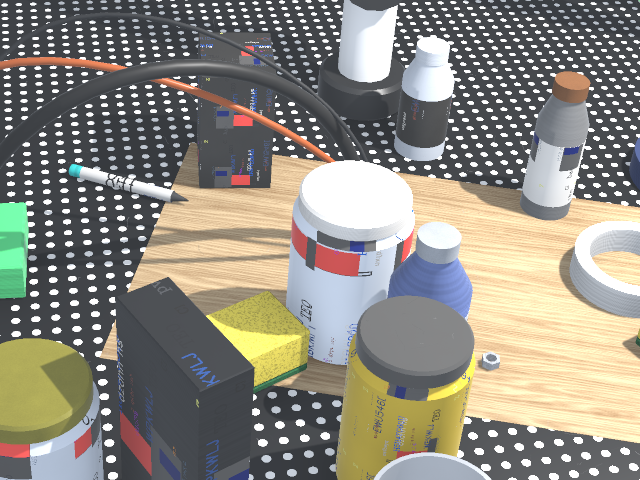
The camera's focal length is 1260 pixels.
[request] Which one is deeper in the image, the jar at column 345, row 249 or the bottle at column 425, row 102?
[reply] The bottle
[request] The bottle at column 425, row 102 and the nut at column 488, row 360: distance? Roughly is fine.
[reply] ~280 mm
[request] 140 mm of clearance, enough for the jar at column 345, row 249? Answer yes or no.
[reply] Yes
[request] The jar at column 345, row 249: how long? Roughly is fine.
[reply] ~153 mm
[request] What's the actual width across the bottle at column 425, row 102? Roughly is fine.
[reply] ~47 mm
